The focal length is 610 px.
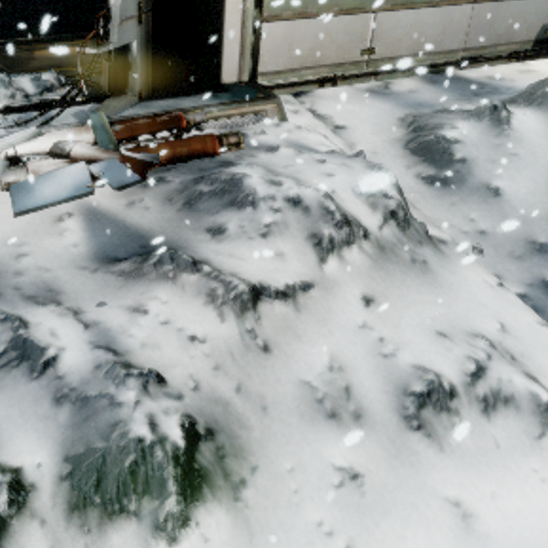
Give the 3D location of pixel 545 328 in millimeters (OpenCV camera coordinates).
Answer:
(2248, 400, 6046)

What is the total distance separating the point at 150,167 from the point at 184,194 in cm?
45

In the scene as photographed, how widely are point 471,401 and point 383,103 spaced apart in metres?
4.85

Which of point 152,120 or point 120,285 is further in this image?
point 152,120

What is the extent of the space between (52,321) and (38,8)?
10317 millimetres

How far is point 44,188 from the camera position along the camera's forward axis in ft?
17.9

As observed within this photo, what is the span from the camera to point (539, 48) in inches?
418

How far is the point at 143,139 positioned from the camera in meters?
6.93

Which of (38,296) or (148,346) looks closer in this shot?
(148,346)

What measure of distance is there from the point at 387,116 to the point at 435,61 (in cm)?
206

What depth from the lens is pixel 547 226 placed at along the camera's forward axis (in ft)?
22.3

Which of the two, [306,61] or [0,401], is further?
[306,61]

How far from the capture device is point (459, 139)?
755 cm

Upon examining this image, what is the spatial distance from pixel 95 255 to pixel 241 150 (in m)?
2.26

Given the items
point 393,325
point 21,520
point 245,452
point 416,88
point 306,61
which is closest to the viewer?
point 21,520

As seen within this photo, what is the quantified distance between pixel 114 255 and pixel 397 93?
214 inches

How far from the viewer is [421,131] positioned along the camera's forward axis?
779 centimetres

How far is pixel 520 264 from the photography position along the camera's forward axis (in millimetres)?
6566

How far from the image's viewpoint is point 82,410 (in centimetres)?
372

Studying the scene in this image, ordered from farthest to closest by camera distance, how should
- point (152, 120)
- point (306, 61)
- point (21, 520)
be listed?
point (306, 61), point (152, 120), point (21, 520)

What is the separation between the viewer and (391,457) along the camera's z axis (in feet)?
15.1

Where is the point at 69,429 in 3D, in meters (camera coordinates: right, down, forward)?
(-1.24, 0.93, 3.68)

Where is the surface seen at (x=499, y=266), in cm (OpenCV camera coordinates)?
(209, -14, 654)
